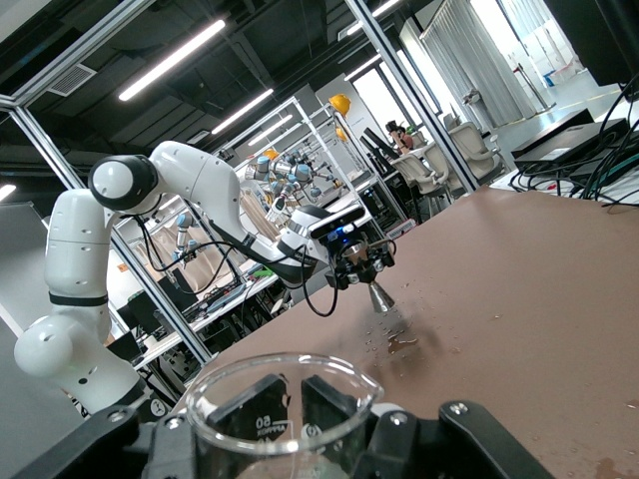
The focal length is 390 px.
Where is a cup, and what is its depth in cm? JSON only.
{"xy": [274, 416], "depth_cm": 13.3}
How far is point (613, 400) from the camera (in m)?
0.356
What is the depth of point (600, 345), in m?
0.420
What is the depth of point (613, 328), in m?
0.429
